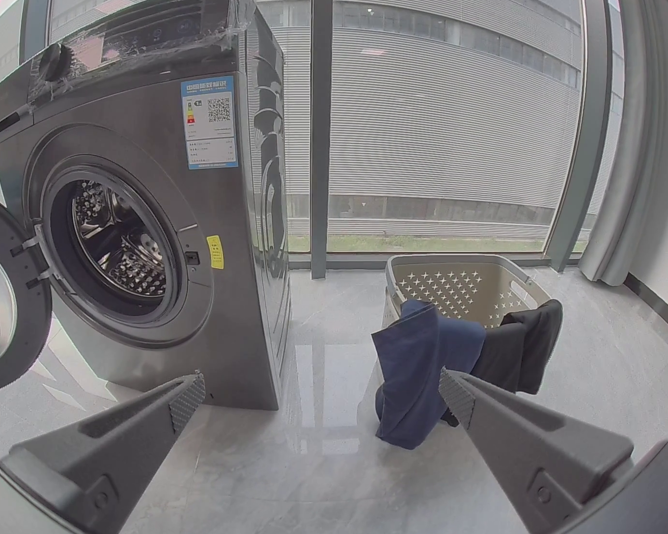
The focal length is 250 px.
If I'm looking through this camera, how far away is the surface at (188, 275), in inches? The camera is 15 inches from the surface at (188, 275).
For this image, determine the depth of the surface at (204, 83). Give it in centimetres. I'd estimate 22 centimetres.
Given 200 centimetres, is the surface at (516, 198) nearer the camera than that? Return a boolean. True
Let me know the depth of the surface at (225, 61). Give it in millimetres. It's roughly 213 millimetres from the lens.
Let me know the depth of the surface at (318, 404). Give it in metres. Maybe 0.63 metres.
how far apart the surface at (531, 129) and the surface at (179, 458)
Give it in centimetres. Straight line: 189 centimetres.
